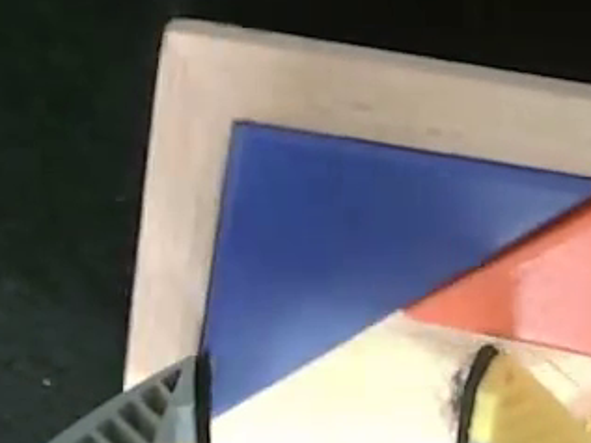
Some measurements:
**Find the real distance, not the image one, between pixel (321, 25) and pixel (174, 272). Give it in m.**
0.040 m

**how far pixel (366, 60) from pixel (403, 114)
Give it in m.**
0.009 m

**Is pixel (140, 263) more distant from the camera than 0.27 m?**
No

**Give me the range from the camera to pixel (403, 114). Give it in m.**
0.111 m

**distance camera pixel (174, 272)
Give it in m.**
0.121 m

